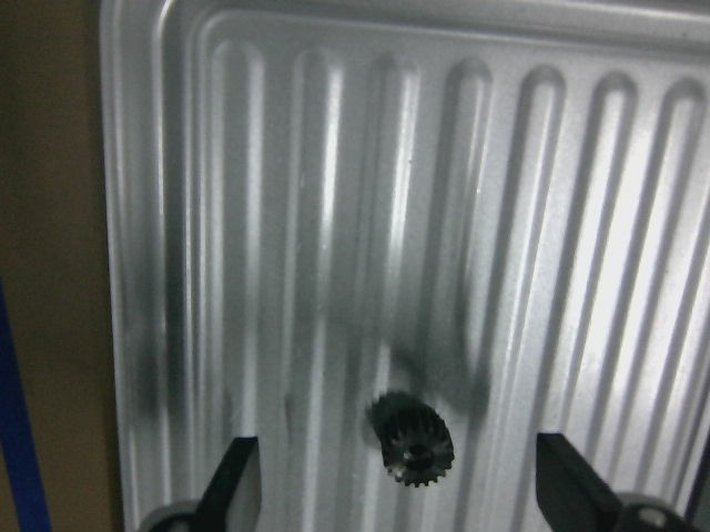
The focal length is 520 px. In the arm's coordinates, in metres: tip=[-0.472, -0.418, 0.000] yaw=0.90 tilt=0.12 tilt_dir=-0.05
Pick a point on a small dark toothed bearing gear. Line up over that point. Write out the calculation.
Small dark toothed bearing gear: pixel (415, 438)
Going straight down, the gripper lands at: (395, 451)
Offset right in the picture ≈ 0.004 m
Offset up in the picture ≈ 0.007 m
Picture right, in the arm's axes = (cos(yaw), sin(yaw)) = (cos(0.90), sin(0.90)) = (0.622, 0.783)
Picture up, in the arm's axes = (-sin(yaw), cos(yaw)) = (-0.783, 0.622)
Move = offset right * picture right + offset up * picture up = 0.004 * (0.622, 0.783) + 0.007 * (-0.783, 0.622) = (-0.003, 0.007) m
Goal = tip + move = (-0.472, -0.418) + (-0.003, 0.007) = (-0.475, -0.411) m
Distance to move = sqrt((-0.003)^2 + 0.007^2) = 0.008 m
Lined up before moving (within 0.02 m)? 0.008 < 0.02, so yes
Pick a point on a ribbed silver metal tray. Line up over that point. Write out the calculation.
Ribbed silver metal tray: pixel (447, 207)
Going straight down, the gripper lands at: (395, 451)
Offset right in the picture ≈ 0.016 m
Offset up in the picture ≈ 0.075 m
Picture right, in the arm's axes = (cos(yaw), sin(yaw)) = (cos(0.90), sin(0.90)) = (0.622, 0.783)
Picture up, in the arm's axes = (-sin(yaw), cos(yaw)) = (-0.783, 0.622)
Move = offset right * picture right + offset up * picture up = 0.016 * (0.622, 0.783) + 0.075 * (-0.783, 0.622) = (-0.049, 0.059) m
Goal = tip + move = (-0.472, -0.418) + (-0.049, 0.059) = (-0.521, -0.359) m
Distance to move = sqrt((-0.049)^2 + 0.059^2) = 0.077 m
Lined up before moving (within 0.02 m)? 0.077 >= 0.02, so no
